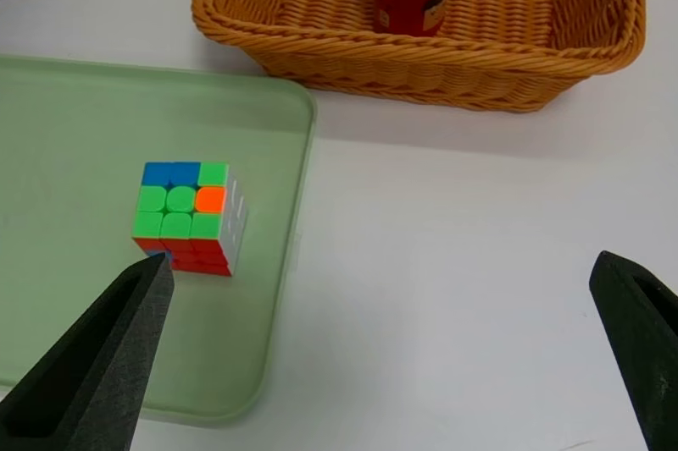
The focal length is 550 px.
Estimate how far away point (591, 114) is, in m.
0.429
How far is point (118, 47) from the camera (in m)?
0.471
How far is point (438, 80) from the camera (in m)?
0.398
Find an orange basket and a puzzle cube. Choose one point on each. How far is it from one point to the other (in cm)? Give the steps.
Orange basket: pixel (499, 71), depth ≈ 35.4 cm
Puzzle cube: pixel (190, 206), depth ≈ 34.4 cm
Offset in the image plane ≈ 21.6 cm
Depth offset = 35.4 − 34.4 = 1.0 cm
Total distance = √(offset in the image plane² + depth offset²) = √(21.6² + 1.0²) = 21.6 cm
